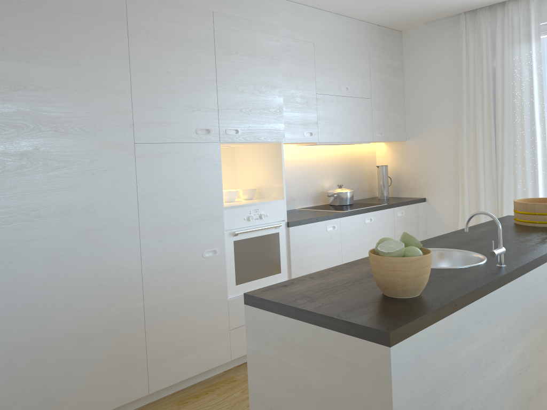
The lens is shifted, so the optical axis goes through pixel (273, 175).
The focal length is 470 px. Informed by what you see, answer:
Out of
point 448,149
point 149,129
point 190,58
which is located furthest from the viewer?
point 448,149

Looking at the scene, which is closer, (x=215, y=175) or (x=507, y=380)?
(x=507, y=380)

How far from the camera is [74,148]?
2.46 meters

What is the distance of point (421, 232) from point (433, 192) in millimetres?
421

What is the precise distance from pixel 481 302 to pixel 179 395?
2.04 meters

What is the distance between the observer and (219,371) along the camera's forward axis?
3.18m

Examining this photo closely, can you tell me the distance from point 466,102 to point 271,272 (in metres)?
2.53

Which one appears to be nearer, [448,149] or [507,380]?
[507,380]

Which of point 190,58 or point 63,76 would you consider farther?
point 190,58

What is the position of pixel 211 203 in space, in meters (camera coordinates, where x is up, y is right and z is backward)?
(-0.18, -0.40, -3.04)

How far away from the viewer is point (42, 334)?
2.34 meters

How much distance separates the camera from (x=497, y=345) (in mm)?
1698

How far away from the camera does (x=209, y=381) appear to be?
3072 millimetres

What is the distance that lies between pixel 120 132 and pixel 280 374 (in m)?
1.65

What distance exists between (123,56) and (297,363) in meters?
1.94

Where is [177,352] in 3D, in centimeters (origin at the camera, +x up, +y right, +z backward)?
(-107, -58, -286)

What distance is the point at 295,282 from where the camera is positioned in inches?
70.1

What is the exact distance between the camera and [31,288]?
2.31 metres

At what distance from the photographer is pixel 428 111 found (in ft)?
15.8

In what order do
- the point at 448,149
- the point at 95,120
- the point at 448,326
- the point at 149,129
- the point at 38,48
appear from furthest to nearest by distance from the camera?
the point at 448,149
the point at 149,129
the point at 95,120
the point at 38,48
the point at 448,326

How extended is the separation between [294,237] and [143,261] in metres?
1.23

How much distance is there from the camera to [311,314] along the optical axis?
1.44 m

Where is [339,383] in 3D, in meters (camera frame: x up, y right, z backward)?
(-0.60, 0.19, -1.37)
